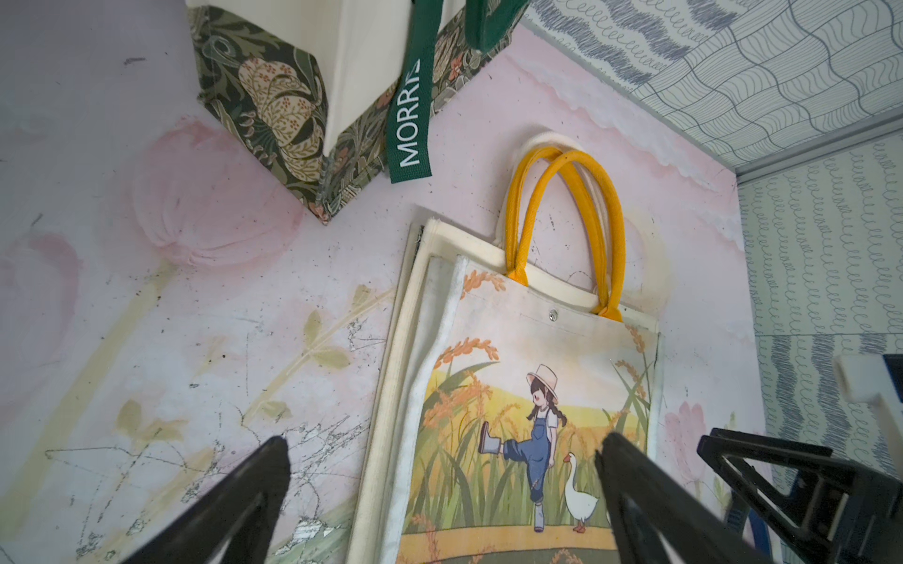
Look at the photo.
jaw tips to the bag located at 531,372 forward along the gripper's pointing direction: 18.3 centimetres
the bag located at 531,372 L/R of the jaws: right
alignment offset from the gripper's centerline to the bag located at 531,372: right 8.8 centimetres, down 14.2 centimetres
